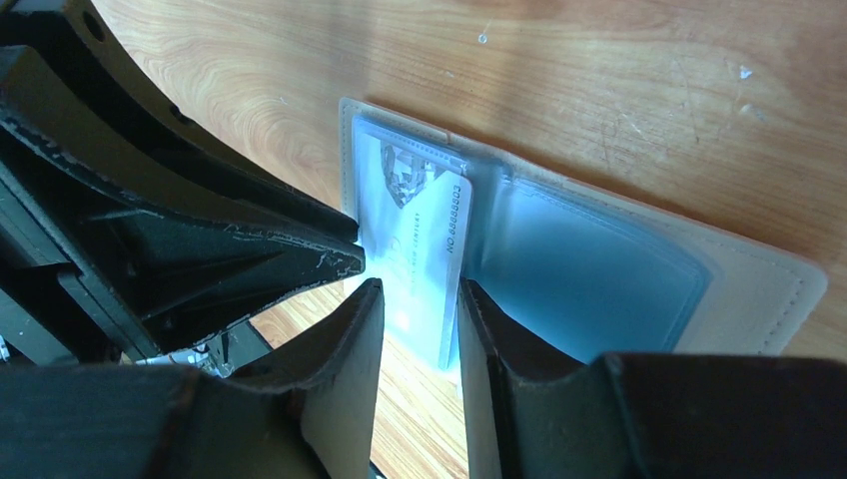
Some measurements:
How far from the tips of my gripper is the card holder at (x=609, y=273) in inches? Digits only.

2.6

